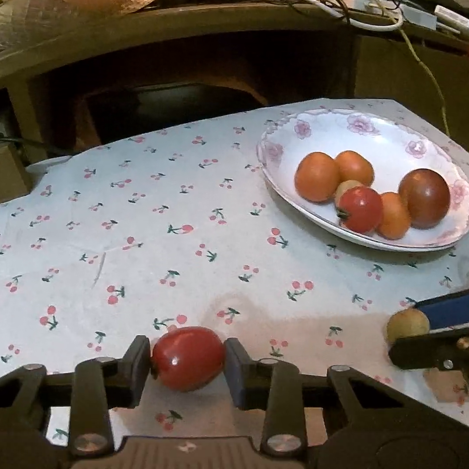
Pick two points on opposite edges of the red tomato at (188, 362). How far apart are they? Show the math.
Real span ≈ 3.0 cm
Opposite edges: (186, 326), (191, 390)
Span in pixels = √((191 − 186)² + (390 − 326)²) = 64 px
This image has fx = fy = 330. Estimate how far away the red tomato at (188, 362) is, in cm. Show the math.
Depth = focal length × real span / span in pixels = 330 × 3.0 / 64 = 15.5 cm
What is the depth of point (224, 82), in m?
0.346
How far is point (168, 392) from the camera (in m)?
0.159
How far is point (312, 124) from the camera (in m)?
0.270
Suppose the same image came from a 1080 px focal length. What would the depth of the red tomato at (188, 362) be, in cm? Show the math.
Depth = focal length × real span / span in pixels = 1080 × 3.0 / 64 = 50.6 cm
